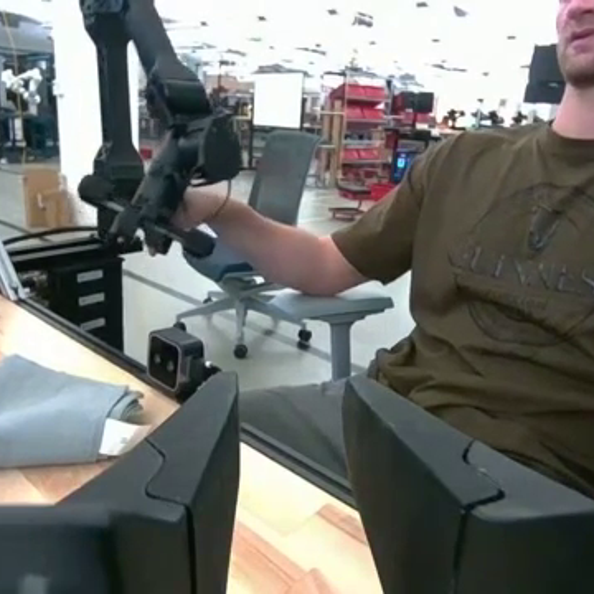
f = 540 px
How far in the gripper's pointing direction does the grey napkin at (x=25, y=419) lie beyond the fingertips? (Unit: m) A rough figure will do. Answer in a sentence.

The approach-axis offset between the TCP and the grey napkin at (x=25, y=419) is 0.25 m.

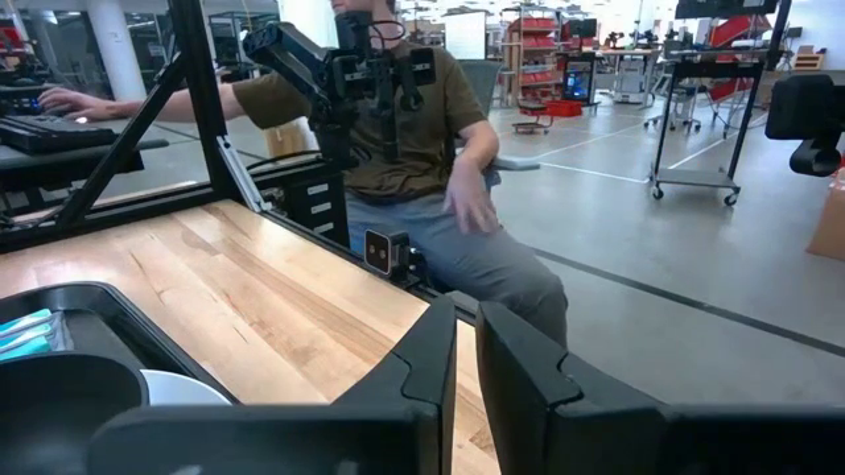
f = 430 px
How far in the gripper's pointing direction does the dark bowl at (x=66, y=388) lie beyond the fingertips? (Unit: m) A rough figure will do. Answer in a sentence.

The approach-axis offset between the TCP and the dark bowl at (x=66, y=388) is 0.10 m.

